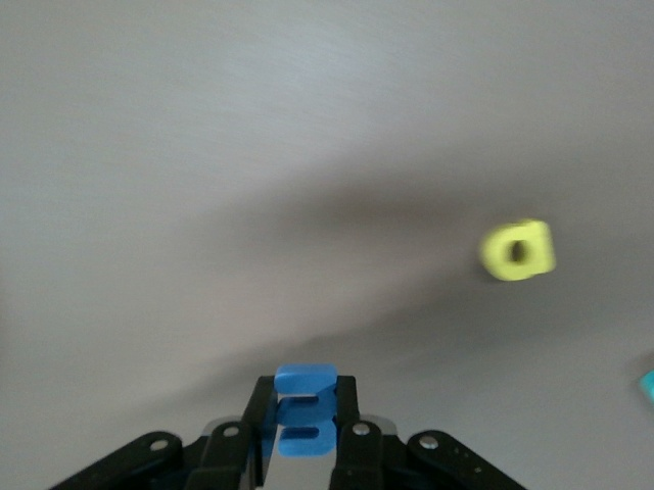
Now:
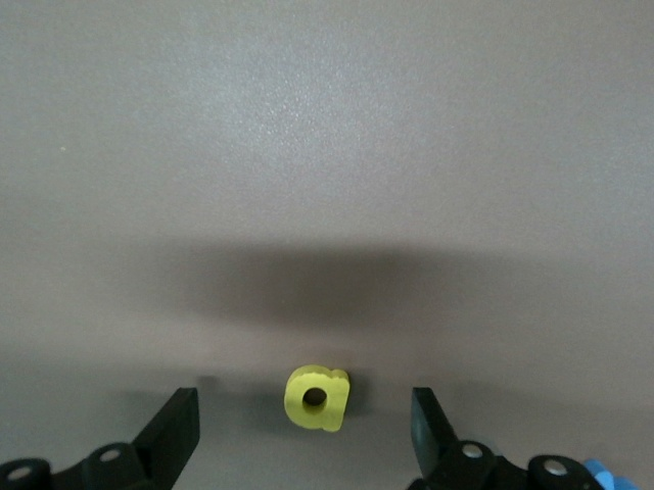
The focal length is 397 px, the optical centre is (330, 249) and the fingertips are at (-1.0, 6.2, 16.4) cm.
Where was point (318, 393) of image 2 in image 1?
[518, 244]
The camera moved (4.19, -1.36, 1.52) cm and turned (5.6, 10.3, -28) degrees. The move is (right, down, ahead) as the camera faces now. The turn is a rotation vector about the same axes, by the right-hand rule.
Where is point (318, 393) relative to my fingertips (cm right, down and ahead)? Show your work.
In image 1: (518, 244)
Lens distortion: small
With the camera's turn undone = (518, 244) rotated by (-5.6, -10.3, 28) degrees = (414, 349)
Shift in x = 414 − 318 = 96 px
Pixels from centre = 414 − 330 = 84 px
Depth = (focal length × move right − pixels from centre × move ahead) / shift = (397 × 4.19 − 84 × 1.52) / 96 = (1663.43 − 127.68) / 96 = 1535.75 / 96 = 16.0 cm
Right of the camera = (x − centre x) × depth / focal length = (318 − 330) × 16.0 / 397 = -0.5 cm
Down from the camera = (y − centre y) × depth / focal length = (393 − 249) × 16.0 / 397 = 5.8 cm
From the fingertips = (right, down, depth) − fingertips = (-0.5, 5.8, 16.0) − (-1.0, 6.2, 16.4) = (0.5, -0.4, -0.4) cm
If I closed now, would that point be between the fingertips? yes
